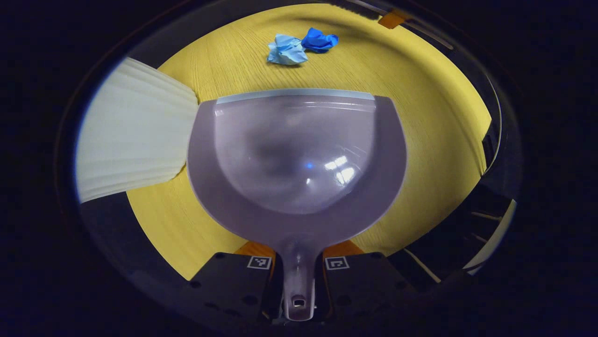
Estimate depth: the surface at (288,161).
15.9 centimetres
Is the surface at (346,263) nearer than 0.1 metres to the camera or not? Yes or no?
yes
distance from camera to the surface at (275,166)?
15.9 centimetres
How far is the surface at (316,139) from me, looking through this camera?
15.5 centimetres
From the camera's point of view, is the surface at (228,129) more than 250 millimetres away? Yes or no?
no
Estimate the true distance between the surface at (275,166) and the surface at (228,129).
7.3 centimetres
